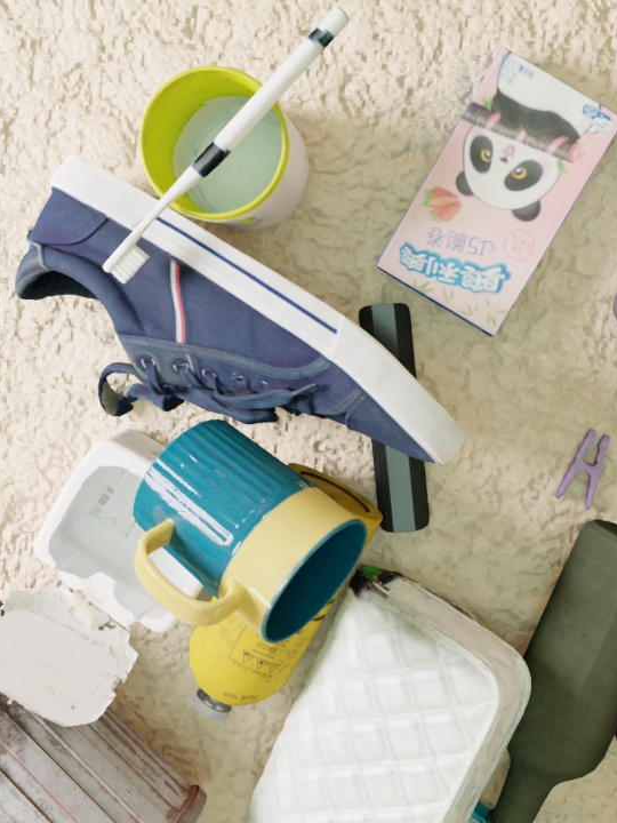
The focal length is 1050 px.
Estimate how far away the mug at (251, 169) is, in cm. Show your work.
Endpoints: (136, 146), (306, 146)
Actual size ≈ 9.9 cm
Apparent size = 306 - 136 = 170 px
Distance = focal length * actual size / apparent size = 1050 * 9.9 / 170 = 61.1 cm
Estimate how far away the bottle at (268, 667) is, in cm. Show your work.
Endpoints: (342, 484), (204, 714)
Actual size ≈ 17.0 cm
Apparent size = sqrt((342 - 204)^2 + (714 - 484)^2) = 268 px
Distance = focal length * actual size / apparent size = 1050 * 17.0 / 268 = 66.6 cm
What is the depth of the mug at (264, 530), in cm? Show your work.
Endpoints: (144, 476), (326, 605)
Actual size ≈ 12.2 cm
Apparent size = sqrt((326 - 144)^2 + (605 - 476)^2) = 223 px
Distance = focal length * actual size / apparent size = 1050 * 12.2 / 223 = 57.4 cm
